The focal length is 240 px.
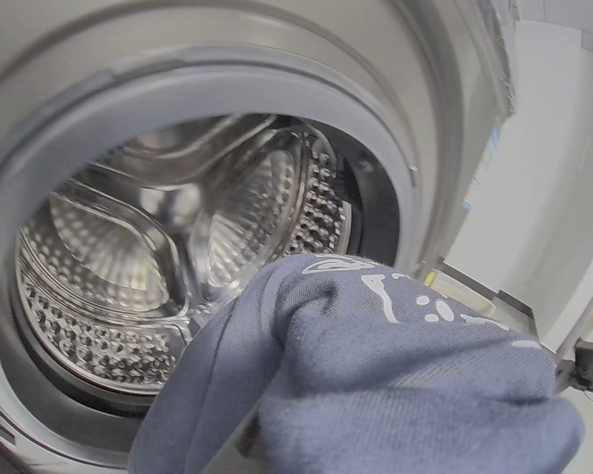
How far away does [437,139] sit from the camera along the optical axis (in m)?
0.161

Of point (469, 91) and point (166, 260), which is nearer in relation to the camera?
point (469, 91)

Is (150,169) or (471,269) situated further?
(471,269)

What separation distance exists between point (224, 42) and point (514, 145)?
8.463ft

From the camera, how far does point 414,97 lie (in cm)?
12.8

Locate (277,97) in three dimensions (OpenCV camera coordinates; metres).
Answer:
(-0.007, -0.049, 0.079)

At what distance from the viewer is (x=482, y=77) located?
0.489 feet

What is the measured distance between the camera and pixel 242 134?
37.0cm

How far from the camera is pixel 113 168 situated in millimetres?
276

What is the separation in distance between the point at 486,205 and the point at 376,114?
7.959 ft

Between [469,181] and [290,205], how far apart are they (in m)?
0.342

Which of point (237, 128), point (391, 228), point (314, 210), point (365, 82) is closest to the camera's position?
point (365, 82)

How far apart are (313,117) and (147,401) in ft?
0.950

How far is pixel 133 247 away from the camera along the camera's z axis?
34.2 cm

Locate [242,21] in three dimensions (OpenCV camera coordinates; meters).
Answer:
(-0.019, -0.072, 0.064)

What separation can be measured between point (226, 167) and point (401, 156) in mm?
295

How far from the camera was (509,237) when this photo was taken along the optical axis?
5.697 feet

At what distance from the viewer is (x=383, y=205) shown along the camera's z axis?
0.180 metres

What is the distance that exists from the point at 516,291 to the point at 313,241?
102.43 inches

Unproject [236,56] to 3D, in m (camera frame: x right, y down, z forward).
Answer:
(-0.020, -0.058, 0.067)

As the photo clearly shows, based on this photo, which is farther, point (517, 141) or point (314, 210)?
point (517, 141)

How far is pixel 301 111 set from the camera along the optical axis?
0.087 m

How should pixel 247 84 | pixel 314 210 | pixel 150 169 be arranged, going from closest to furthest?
pixel 247 84
pixel 150 169
pixel 314 210
